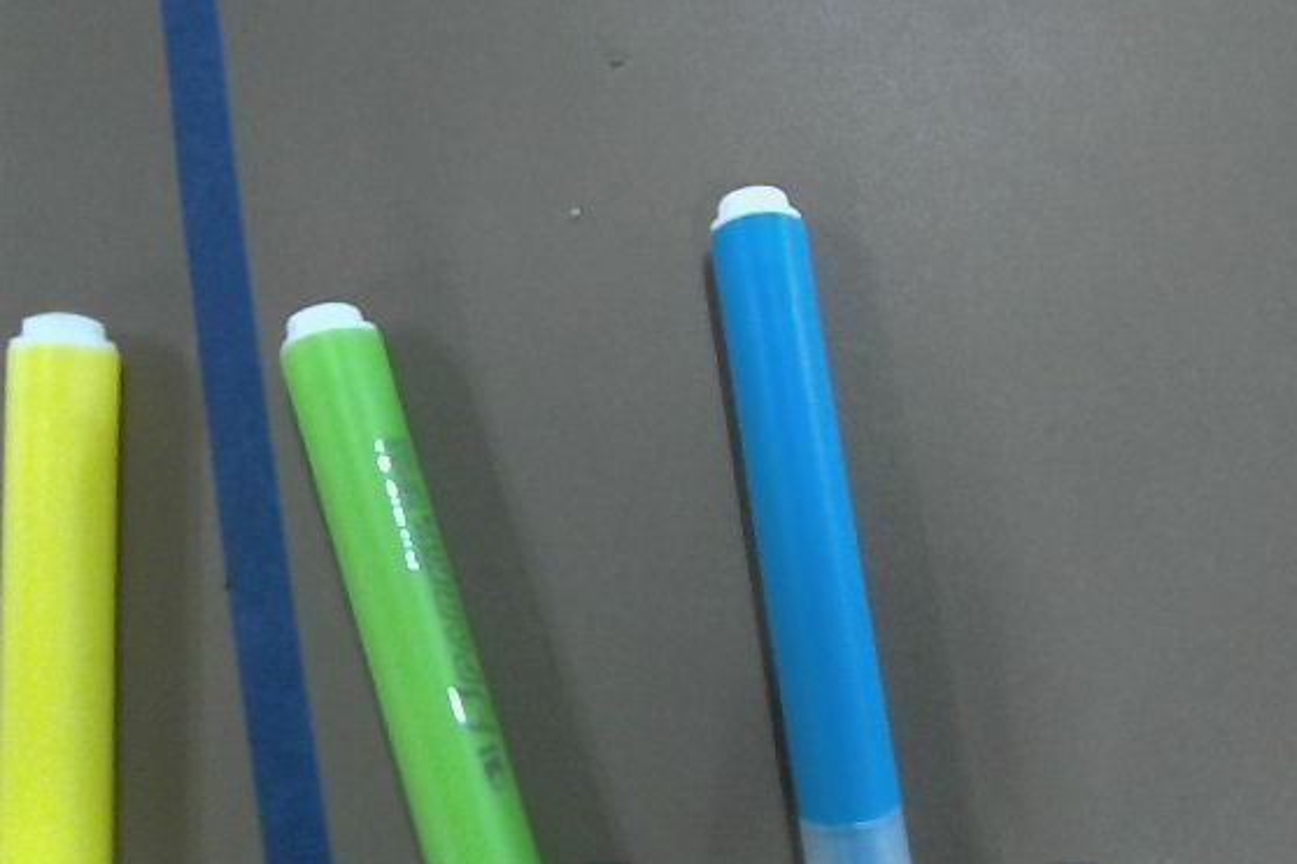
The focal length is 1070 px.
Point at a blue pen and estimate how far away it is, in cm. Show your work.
Pixel: (834, 720)
Edge pixels: (757, 549), (853, 533)
Size in pixels = √((853 − 757)² + (549 − 533)²) = 97 px
Real size ≈ 1.5 cm
Depth = focal length × real size / size in pixels = 1070 × 1.5 / 97 = 16.5 cm
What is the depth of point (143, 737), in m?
0.168
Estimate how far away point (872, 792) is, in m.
0.151
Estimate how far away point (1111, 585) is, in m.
0.173
